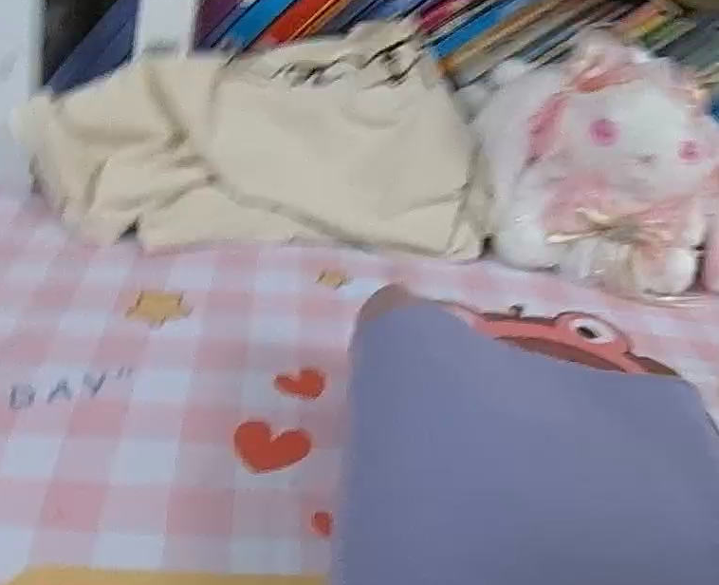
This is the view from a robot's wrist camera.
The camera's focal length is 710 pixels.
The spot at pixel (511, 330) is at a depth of 41.9 centimetres.
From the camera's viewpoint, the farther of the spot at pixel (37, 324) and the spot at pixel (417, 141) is the spot at pixel (417, 141).
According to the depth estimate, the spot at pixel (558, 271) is 49.4 centimetres from the camera.
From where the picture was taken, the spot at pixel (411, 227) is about 48.0 centimetres away.
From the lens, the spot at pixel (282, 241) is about 47.0 centimetres away.
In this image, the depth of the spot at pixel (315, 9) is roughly 54.3 centimetres.
